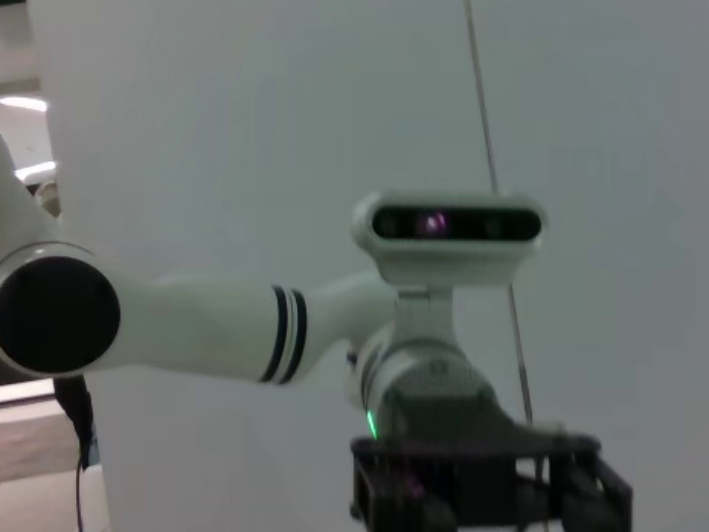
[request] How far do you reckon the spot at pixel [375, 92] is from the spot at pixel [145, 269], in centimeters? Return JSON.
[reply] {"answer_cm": 23}
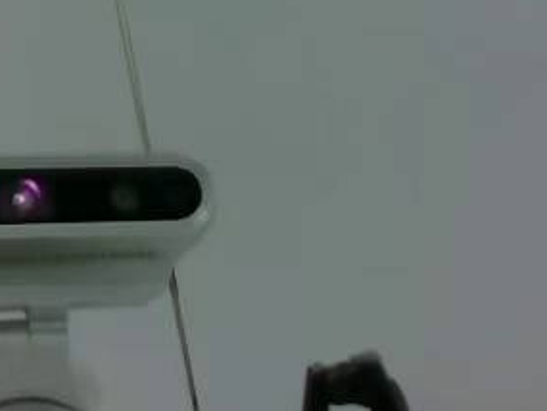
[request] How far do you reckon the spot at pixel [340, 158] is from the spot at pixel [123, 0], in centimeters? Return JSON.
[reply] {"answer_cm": 17}
